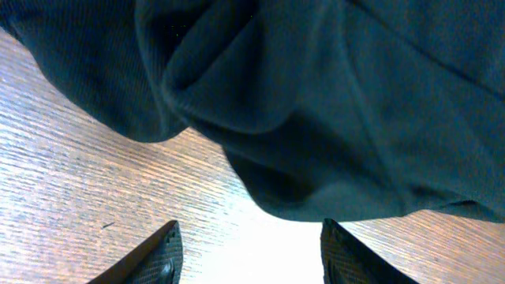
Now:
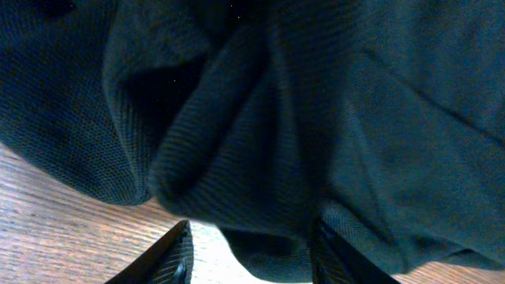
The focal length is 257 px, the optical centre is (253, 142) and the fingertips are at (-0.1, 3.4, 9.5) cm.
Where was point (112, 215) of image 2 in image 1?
[141, 161]
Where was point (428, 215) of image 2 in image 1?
[427, 165]
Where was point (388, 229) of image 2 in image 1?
[386, 175]
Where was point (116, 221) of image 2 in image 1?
[144, 166]
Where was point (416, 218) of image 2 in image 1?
[414, 167]
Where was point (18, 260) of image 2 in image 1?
[69, 196]
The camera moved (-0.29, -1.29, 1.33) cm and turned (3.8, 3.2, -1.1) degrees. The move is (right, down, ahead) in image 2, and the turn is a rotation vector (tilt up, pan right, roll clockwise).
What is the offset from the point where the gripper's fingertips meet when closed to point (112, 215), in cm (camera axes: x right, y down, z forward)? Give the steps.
Match in image 1: (141, 161)
Lens distortion: small
With the camera's turn undone = (141, 161) rotated by (-3.8, -3.2, 1.1) degrees = (122, 177)
Disparity in y = 177 − 215 = -38 px
Pixels from centre = 177 − 142 = 35 px
Depth = (focal length × move down − pixels from centre × move ahead) / disparity = (257 × (-1.29) − 35 × 1.33) / (-38) = (-331.53 − 46.55) / (-38) = -378.08 / (-38) = 9.9 cm
Right of the camera = (x − centre x) × depth / focal length = (112 − 253) × 9.9 / 257 = -5.4 cm
Down from the camera = (y − centre y) × depth / focal length = (215 − 142) × 9.9 / 257 = 2.8 cm
From the fingertips = (right, down, depth) − fingertips = (-5.4, 2.8, 9.9) − (-0.1, 3.4, 9.5) = (-5.3, -0.6, 0.4) cm
Would the fingertips close on that exact spot? no
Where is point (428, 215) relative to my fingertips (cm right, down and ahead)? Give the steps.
Match in image 1: (427, 165)
Lens distortion: small
With the camera's turn undone = (427, 165) rotated by (-3.8, -3.2, 1.1) degrees = (408, 184)
Disparity in y = 184 − 215 = -31 px
Pixels from centre = 184 − 142 = 42 px
Depth = (focal length × move down − pixels from centre × move ahead) / disparity = (257 × (-1.29) − 42 × 1.33) / (-31) = (-331.53 − 55.86) / (-31) = -387.39 / (-31) = 12.5 cm
Right of the camera = (x − centre x) × depth / focal length = (428 − 253) × 12.5 / 257 = 8.5 cm
Down from the camera = (y − centre y) × depth / focal length = (215 − 142) × 12.5 / 257 = 3.6 cm
From the fingertips = (right, down, depth) − fingertips = (8.5, 3.6, 12.5) − (-0.1, 3.4, 9.5) = (8.6, 0.2, 3.0) cm
Would the fingertips close on that exact spot? no
